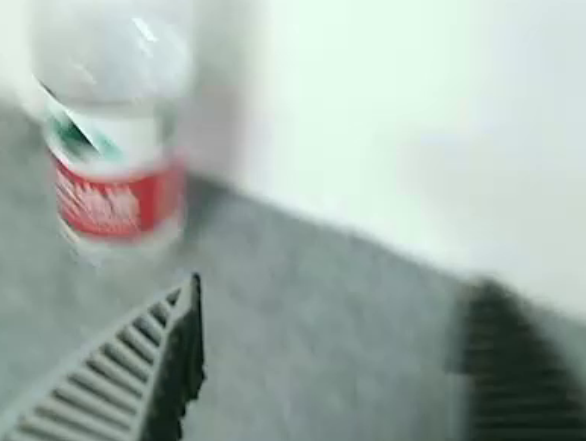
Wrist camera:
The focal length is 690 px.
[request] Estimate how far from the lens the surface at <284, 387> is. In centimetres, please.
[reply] around 27.6 cm
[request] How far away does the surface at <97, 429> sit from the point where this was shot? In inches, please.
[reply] around 3.4 in
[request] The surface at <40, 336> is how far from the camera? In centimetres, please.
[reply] around 26.3 cm
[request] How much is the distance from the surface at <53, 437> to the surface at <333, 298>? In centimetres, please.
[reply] around 21.8 cm
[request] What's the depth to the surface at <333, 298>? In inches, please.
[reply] around 11.8 in
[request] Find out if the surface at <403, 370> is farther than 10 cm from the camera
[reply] yes
